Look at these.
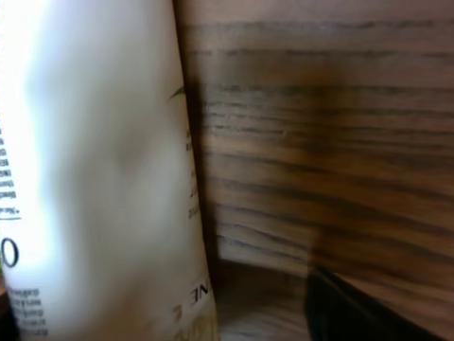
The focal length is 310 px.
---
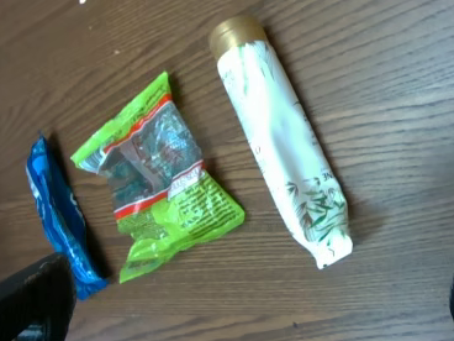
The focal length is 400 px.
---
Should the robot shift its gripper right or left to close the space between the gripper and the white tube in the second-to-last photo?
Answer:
Left.
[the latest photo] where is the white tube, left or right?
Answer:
Right.
